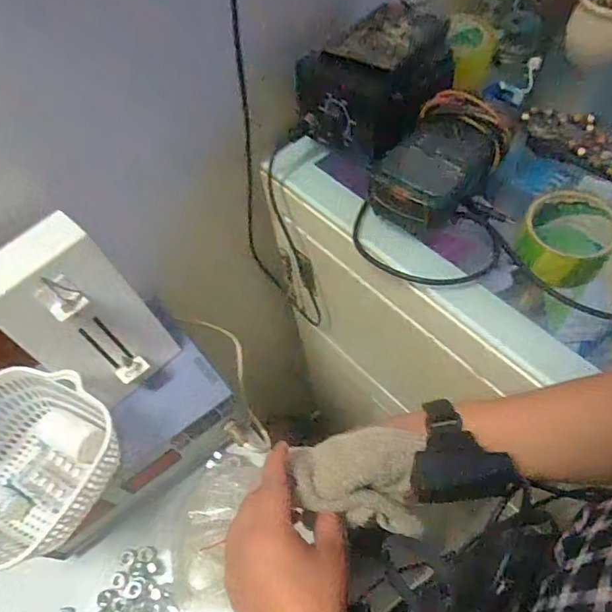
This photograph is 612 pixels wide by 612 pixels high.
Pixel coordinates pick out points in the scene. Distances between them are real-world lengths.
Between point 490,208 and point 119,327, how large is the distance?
40.2 centimetres

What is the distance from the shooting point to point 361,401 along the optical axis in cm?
91.8

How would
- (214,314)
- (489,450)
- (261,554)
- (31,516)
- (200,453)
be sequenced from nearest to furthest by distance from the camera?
(261,554), (489,450), (31,516), (200,453), (214,314)

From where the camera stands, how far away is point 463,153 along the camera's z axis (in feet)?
1.655

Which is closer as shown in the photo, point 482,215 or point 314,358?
point 482,215

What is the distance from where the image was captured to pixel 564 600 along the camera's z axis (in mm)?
221

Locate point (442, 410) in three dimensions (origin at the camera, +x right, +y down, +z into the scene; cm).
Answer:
(11.0, 8.7, 36.7)

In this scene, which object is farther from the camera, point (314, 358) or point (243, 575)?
point (314, 358)

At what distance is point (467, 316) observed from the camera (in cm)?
45.8

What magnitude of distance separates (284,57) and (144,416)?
41.5cm

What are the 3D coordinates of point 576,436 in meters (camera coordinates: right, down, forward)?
(0.197, 0.097, 0.324)

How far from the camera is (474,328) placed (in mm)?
450

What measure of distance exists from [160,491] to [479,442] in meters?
0.391

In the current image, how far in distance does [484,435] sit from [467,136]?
1.055ft

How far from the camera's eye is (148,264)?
85.8 cm

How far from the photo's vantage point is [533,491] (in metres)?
0.307

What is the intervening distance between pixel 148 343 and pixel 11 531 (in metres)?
0.223

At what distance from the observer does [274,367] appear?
91.0 cm

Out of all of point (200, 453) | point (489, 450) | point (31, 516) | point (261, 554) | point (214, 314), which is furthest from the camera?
point (214, 314)

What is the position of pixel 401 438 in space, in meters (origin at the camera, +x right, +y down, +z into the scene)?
(0.076, 0.107, 0.358)

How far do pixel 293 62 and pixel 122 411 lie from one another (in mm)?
422

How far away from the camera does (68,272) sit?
455mm

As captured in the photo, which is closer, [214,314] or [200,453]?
[200,453]
